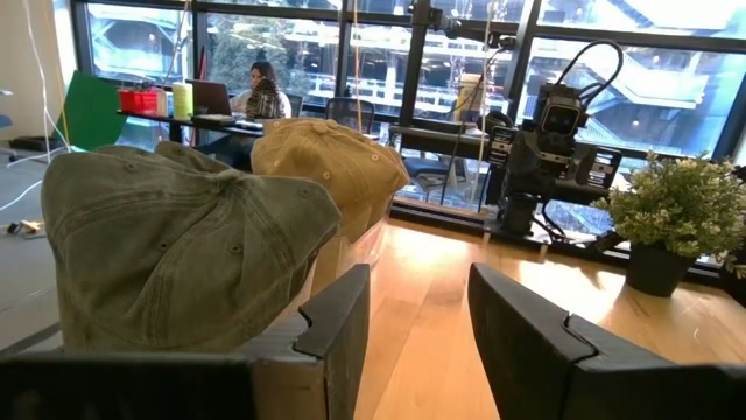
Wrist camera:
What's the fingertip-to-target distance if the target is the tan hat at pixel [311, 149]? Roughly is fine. About 0.35 m
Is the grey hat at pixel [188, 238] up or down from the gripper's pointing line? Down
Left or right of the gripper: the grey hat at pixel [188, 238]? Left
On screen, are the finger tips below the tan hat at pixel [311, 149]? Yes
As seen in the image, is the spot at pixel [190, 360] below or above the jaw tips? Below
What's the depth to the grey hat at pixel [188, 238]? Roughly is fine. About 0.24 m
